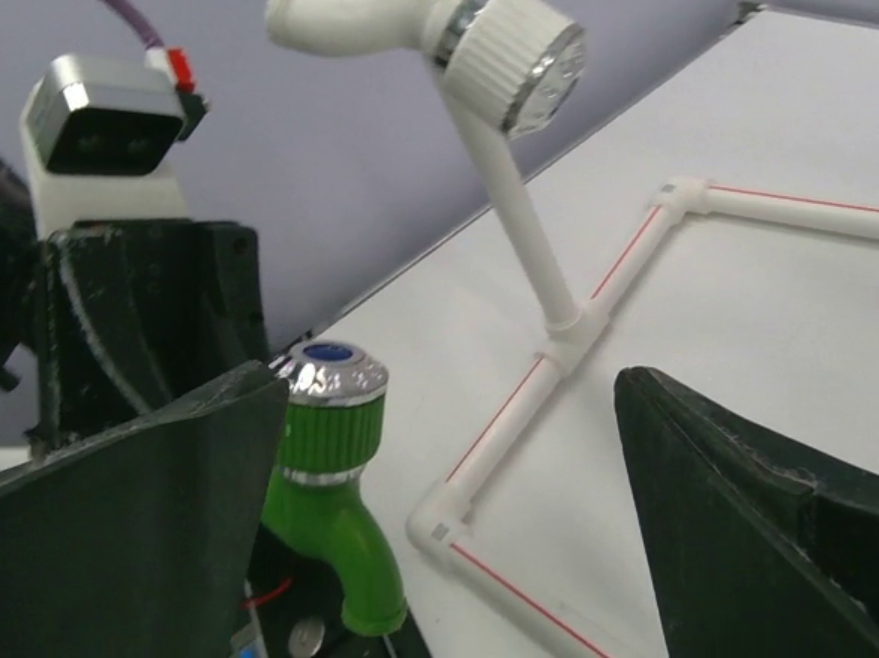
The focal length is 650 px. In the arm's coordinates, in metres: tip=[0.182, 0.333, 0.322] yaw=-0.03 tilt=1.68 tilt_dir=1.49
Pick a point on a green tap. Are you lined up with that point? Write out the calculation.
Green tap: pixel (317, 516)
Spot straight below the gripper: below the picture
Error right in the picture ≈ -0.066 m
Error up in the picture ≈ 0.001 m
Picture right, in the arm's axes = (cos(yaw), sin(yaw)) = (cos(-0.03), sin(-0.03)) = (1.000, -0.030)
Picture up, in the arm's axes = (-sin(yaw), cos(yaw)) = (0.030, 1.000)
Move = error right · picture right + error up · picture up = -0.066 · (1.000, -0.030) + 0.001 · (0.030, 1.000) = (-0.066, 0.003) m
Target = tip + move = (0.182, 0.333) + (-0.066, 0.003) = (0.116, 0.336) m
Distance to move = √((-0.066)² + 0.003²) = 0.066 m
Lined up (within 0.02 m)? 0.066 ≥ 0.02, so no
